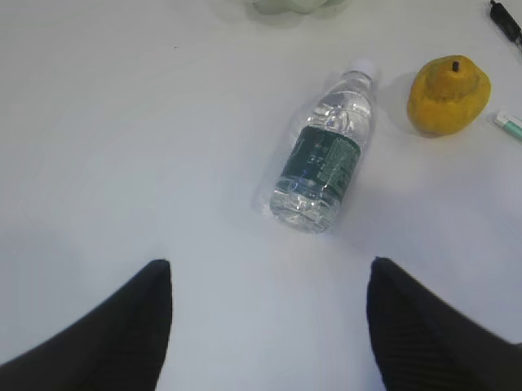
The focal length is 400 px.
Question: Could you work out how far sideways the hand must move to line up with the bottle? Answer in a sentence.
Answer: The side-to-side move that centers the gripper on the bottle is 4.9 centimeters to the right.

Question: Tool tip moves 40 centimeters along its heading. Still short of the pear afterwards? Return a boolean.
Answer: False

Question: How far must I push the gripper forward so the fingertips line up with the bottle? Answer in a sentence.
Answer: The bottle lies ahead of the gripper tips, along the gripper axis, by 22.9 centimeters.

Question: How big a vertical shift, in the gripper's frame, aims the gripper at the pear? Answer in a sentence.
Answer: Relative to where the jaws point in the wrist view, the pear is 1.7 centimeters up.

